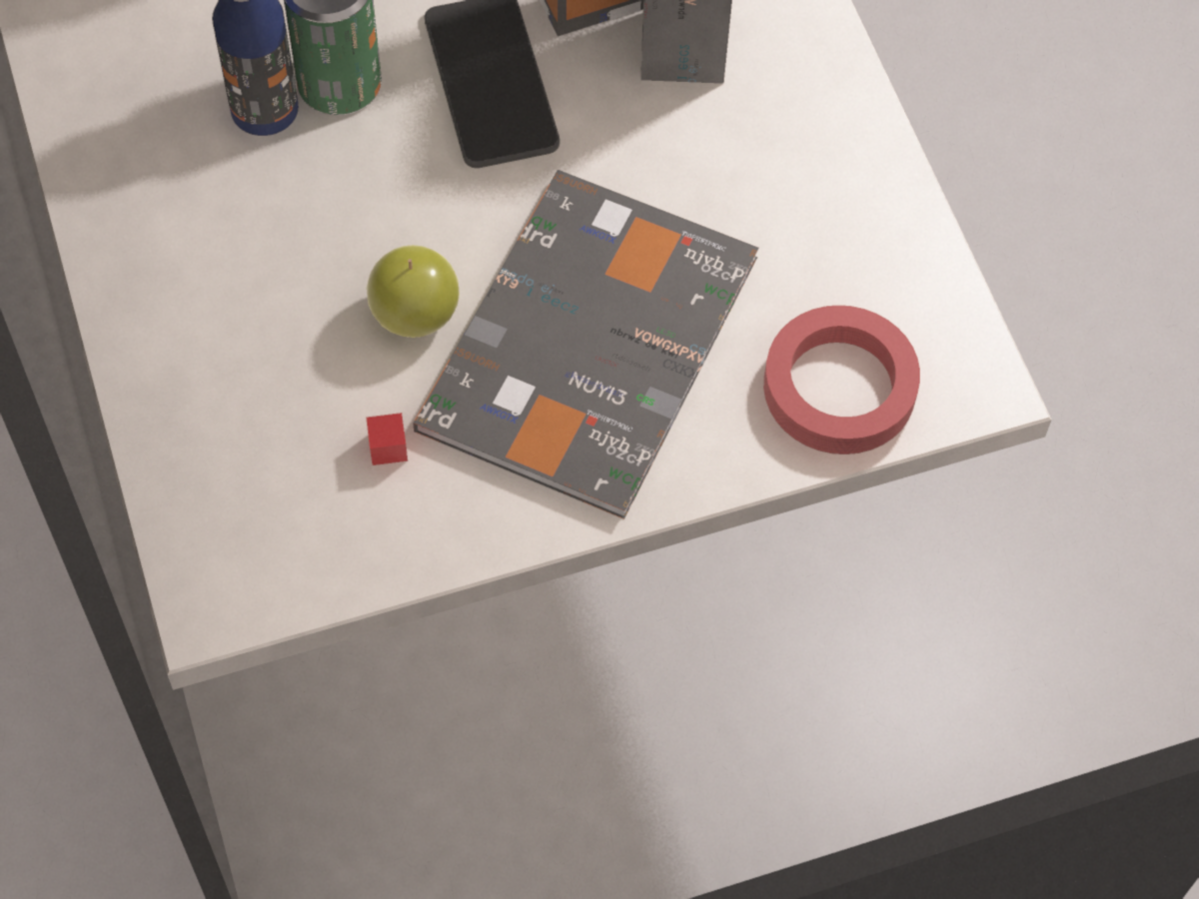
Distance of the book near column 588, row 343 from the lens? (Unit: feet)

6 ft

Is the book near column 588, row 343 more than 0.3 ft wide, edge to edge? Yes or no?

Yes

